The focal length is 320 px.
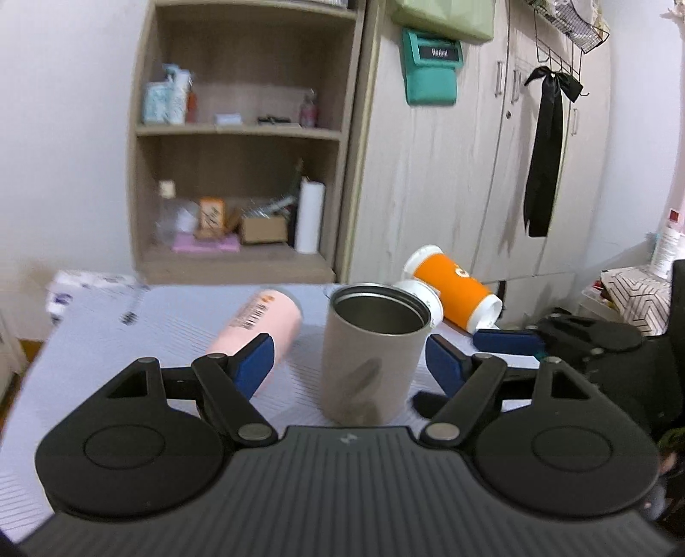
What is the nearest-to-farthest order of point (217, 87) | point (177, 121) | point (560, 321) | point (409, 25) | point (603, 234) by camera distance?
1. point (560, 321)
2. point (409, 25)
3. point (177, 121)
4. point (217, 87)
5. point (603, 234)

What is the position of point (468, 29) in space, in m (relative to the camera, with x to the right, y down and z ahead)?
(0.249, -0.479, 0.489)

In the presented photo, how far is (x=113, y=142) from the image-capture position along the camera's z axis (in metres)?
0.754

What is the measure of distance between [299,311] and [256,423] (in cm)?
25.7

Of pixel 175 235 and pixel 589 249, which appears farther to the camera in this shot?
pixel 589 249

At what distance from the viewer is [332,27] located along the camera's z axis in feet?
2.082

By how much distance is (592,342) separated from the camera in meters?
0.154

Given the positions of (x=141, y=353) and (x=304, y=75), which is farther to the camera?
(x=304, y=75)

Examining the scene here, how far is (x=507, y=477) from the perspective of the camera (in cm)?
4.2

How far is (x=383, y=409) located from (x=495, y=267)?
2.661 ft

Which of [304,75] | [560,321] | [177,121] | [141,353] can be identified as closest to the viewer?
[560,321]

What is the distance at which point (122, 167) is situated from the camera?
79.6 cm

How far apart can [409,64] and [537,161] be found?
423 millimetres

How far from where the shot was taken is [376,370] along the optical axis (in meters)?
0.207

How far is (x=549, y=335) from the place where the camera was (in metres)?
0.181

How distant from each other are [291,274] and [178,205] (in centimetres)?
39.5

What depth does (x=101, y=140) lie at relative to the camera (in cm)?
73.5

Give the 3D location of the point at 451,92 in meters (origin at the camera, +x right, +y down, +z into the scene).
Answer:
(0.237, -0.387, 0.621)

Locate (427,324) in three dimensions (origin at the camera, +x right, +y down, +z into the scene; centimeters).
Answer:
(5.5, 4.2, 21.3)

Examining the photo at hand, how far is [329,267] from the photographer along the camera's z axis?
0.780 metres

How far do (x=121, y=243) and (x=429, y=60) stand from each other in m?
1.053

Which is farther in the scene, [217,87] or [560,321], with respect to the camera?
[217,87]

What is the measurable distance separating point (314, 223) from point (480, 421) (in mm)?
756
